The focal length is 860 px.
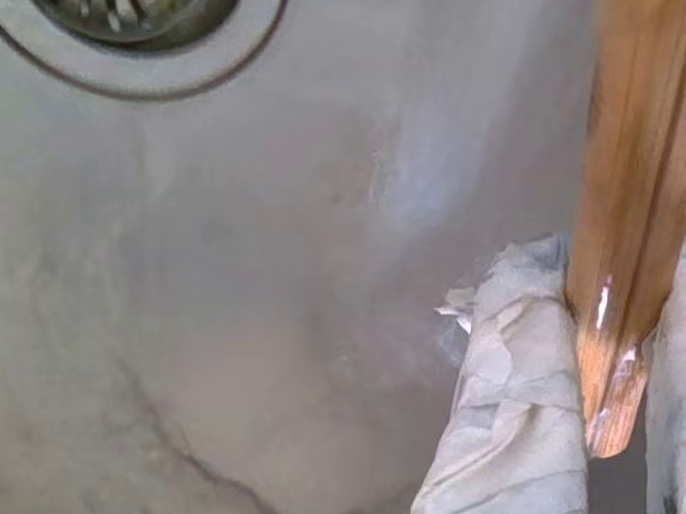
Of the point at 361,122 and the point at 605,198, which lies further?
the point at 361,122

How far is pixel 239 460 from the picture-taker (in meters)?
0.363

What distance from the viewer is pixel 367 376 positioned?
378mm

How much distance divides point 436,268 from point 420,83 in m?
0.081

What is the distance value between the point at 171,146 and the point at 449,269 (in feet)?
0.421

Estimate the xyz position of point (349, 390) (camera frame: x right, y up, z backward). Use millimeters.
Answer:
(4, -58, -376)

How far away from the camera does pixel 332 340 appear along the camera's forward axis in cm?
37.1

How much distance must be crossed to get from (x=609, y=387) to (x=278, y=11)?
268 mm

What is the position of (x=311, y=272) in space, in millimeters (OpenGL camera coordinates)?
(-11, -7, -366)

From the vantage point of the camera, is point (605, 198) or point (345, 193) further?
point (345, 193)

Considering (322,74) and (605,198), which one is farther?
(322,74)

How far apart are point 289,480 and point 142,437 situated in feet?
0.209

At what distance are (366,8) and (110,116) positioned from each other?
0.109 metres

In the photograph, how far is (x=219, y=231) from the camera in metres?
0.352

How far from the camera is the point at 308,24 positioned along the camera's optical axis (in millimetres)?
355

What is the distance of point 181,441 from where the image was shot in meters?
0.355

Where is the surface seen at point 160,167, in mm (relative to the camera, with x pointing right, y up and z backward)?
(-66, 33, -344)

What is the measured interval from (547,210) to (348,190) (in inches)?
3.78

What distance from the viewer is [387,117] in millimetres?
370

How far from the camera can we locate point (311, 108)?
36.0 cm

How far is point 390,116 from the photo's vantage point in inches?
14.61
